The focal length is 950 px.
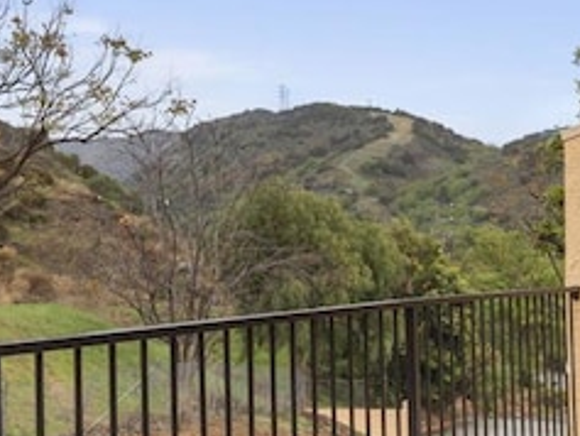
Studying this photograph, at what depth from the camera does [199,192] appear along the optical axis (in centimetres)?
1023

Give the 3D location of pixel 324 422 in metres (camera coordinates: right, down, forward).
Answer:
(0.37, 2.15, 10.03)

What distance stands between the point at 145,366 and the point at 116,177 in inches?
331

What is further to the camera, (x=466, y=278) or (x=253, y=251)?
(x=466, y=278)

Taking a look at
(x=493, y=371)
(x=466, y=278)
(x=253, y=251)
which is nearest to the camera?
(x=493, y=371)

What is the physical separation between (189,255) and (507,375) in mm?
6011

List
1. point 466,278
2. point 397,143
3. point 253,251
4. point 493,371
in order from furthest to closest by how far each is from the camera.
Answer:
point 397,143, point 466,278, point 253,251, point 493,371

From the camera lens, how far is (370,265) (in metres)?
11.8

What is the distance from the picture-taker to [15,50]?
7.17m

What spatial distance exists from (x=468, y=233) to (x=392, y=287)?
235 centimetres

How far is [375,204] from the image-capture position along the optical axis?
49.6 feet

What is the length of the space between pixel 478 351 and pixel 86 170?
7143 mm

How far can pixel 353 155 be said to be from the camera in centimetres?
1750

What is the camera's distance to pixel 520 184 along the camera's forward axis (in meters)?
13.7

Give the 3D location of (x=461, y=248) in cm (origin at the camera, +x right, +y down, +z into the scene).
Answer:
(248, 44, 1351)

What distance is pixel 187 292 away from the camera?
9803 millimetres

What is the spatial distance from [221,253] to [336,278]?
167 centimetres

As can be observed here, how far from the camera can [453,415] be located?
3966 mm

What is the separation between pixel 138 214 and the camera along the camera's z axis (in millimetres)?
10097

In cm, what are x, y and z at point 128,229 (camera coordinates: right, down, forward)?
(-156, 11, 979)

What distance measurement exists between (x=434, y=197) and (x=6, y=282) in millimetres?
7597

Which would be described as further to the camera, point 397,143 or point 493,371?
point 397,143
